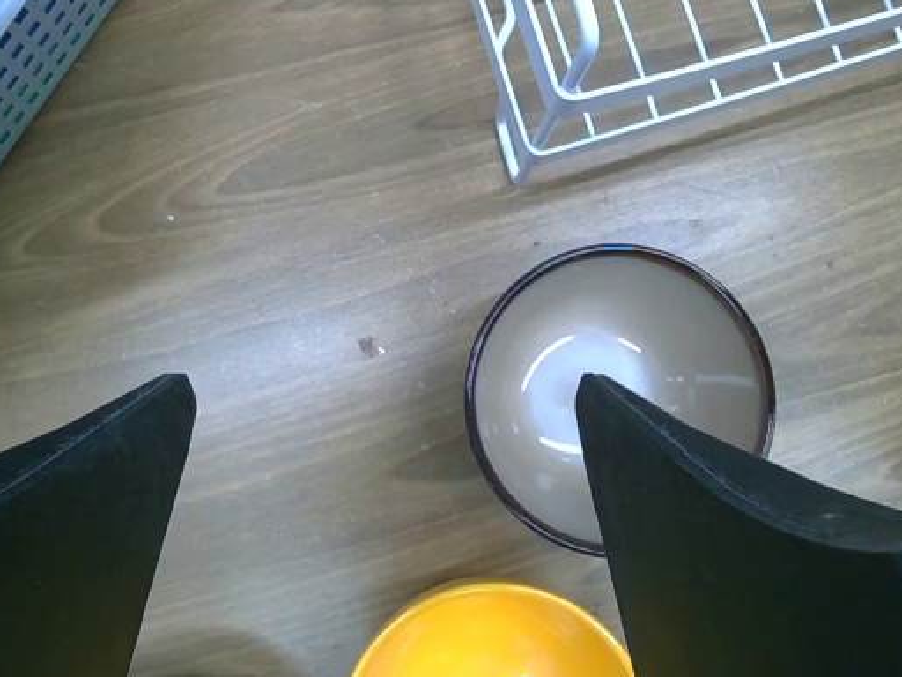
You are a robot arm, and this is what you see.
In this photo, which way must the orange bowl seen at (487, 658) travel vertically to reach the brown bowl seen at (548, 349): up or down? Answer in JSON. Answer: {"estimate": "up"}
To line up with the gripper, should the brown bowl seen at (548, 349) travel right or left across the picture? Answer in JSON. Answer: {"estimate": "left"}
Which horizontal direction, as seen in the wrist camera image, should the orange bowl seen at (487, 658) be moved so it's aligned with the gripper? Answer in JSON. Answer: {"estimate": "left"}
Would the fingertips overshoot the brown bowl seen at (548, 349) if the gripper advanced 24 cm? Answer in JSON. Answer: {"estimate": true}
